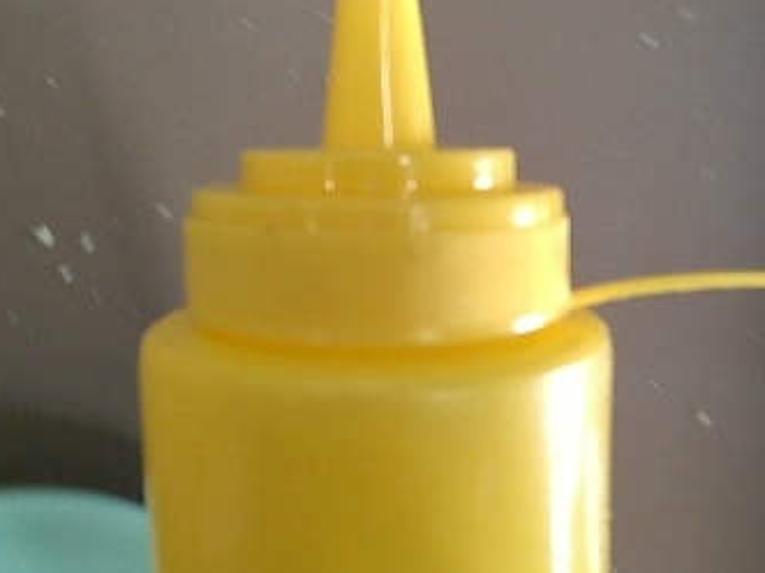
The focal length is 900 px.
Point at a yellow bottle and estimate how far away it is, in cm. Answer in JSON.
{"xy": [373, 389], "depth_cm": 7.7}
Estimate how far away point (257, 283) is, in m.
0.082
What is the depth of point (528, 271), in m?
0.086
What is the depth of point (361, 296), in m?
0.080
